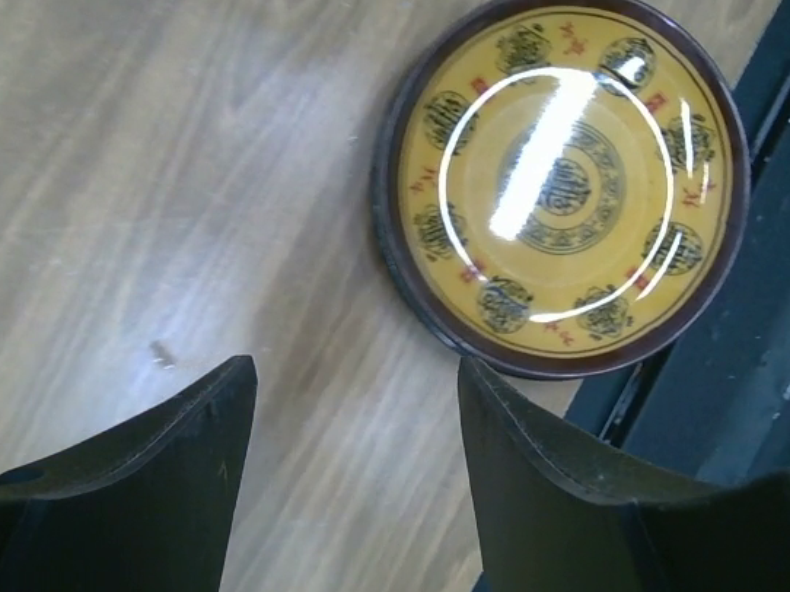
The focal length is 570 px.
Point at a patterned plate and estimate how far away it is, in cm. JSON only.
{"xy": [561, 168], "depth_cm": 23.3}
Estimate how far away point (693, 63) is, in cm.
22.7
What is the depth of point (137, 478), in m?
0.078
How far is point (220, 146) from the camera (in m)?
0.223
